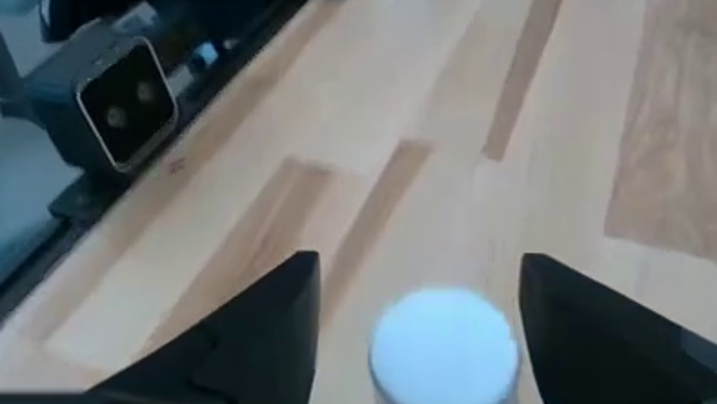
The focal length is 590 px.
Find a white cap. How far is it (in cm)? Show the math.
Position in the image: (446, 359)
Edge pixels: (373, 380), (515, 380)
Size in the image = 515 - 373 = 142 px
True size ≈ 2.0 cm
Depth = focal length * true size / size in the image = 590 * 2.0 / 142 = 8.3 cm
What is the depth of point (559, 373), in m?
0.087
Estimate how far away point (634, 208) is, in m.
0.215
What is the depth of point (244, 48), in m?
0.315
